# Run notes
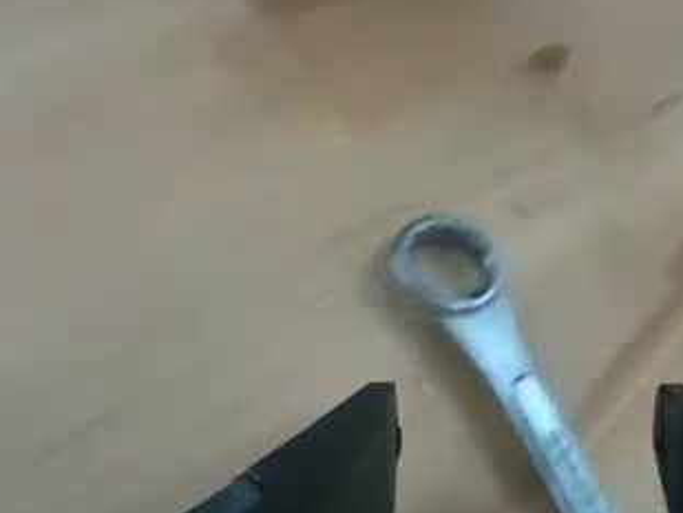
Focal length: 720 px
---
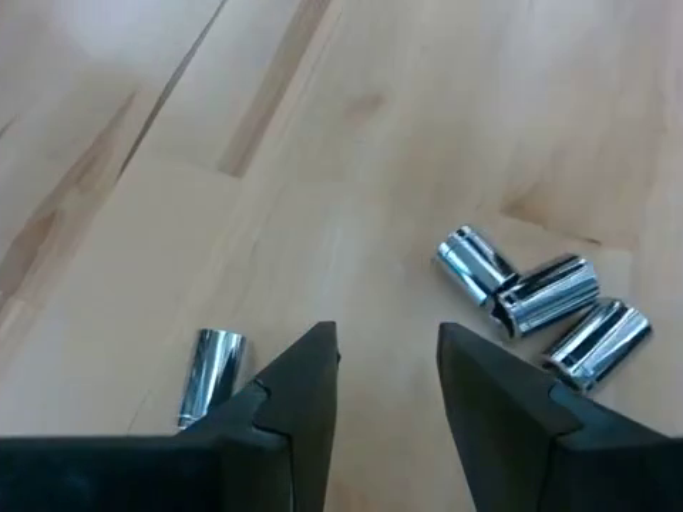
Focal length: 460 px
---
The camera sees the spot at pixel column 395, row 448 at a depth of 12.7 centimetres.
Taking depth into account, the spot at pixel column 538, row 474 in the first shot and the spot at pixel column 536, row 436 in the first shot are 0.8 centimetres apart.
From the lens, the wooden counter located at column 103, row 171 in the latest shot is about 16.9 centimetres away.
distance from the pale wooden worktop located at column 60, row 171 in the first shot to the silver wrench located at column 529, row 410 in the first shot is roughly 9.5 centimetres
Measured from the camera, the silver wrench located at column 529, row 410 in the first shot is 13.4 centimetres away.
